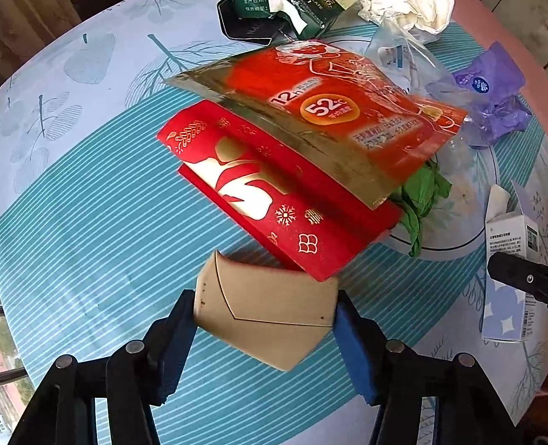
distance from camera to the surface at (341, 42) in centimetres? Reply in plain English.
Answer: Roughly 19.1 cm.
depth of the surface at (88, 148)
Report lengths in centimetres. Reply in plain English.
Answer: The surface at (88, 148) sits about 14.3 cm away.
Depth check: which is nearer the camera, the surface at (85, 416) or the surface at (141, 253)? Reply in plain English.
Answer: The surface at (85, 416), I think.
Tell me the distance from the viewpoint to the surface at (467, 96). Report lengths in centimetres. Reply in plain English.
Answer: Looks like 14.6 cm.
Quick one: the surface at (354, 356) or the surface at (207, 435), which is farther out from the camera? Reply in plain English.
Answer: My answer is the surface at (207, 435).
